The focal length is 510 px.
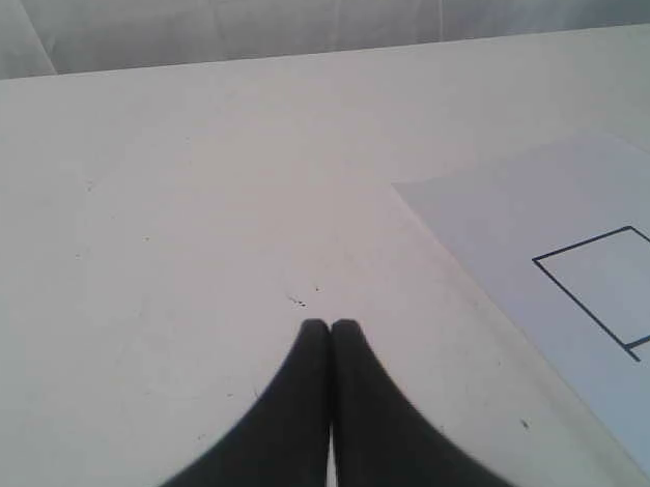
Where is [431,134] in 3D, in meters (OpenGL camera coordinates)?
(0.103, 0.106, -0.489)

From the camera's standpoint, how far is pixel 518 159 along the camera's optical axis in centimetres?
44.0

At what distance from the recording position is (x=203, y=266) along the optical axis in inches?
14.71

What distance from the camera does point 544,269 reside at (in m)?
0.340

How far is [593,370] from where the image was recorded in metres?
0.280

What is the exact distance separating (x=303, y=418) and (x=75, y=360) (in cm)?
28.9

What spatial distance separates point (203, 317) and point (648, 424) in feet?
0.830

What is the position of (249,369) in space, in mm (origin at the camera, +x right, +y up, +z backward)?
(-44, -73, -302)

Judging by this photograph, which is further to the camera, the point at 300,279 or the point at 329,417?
the point at 300,279

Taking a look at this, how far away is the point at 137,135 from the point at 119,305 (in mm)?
258

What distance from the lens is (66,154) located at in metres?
0.526

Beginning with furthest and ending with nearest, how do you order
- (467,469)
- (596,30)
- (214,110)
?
(596,30), (214,110), (467,469)

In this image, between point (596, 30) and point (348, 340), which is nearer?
point (348, 340)

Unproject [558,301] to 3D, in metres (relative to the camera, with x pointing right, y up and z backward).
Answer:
(0.144, -0.035, -0.319)

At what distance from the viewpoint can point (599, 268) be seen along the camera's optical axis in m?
0.336

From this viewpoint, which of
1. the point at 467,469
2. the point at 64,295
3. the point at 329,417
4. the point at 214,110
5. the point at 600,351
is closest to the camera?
the point at 467,469

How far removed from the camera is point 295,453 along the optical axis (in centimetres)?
6.8

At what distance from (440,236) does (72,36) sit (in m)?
0.654

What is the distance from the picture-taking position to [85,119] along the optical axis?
0.587 meters

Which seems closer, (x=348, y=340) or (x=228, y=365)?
(x=348, y=340)

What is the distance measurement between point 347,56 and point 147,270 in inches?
16.59

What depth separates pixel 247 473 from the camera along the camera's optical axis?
6.4 cm

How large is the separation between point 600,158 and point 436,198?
0.149 m
